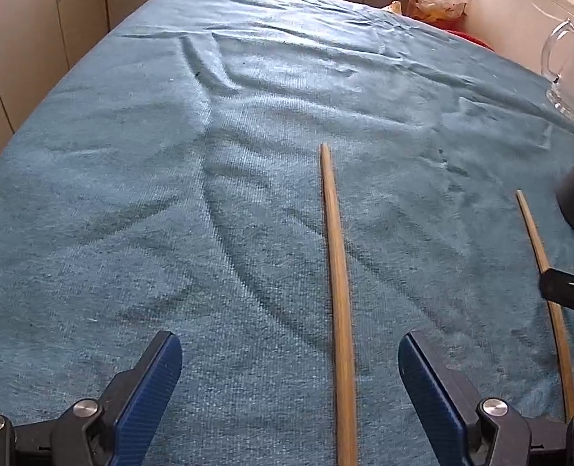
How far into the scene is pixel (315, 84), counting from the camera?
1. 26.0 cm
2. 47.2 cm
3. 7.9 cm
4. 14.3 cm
1
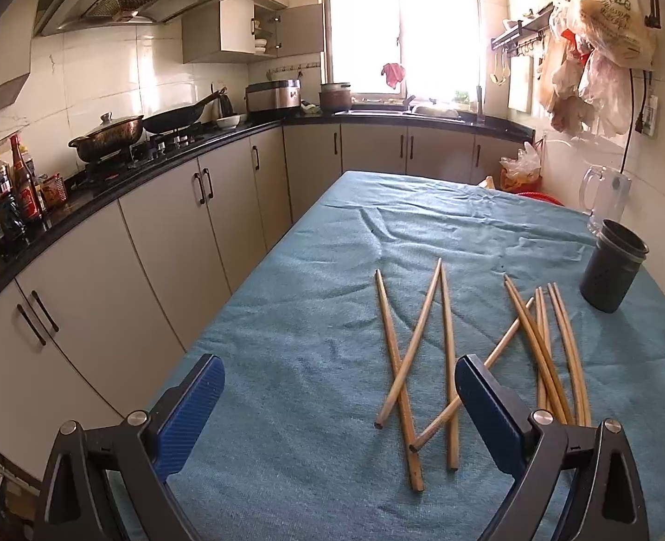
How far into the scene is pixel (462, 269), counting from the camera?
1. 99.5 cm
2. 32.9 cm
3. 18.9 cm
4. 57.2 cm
2
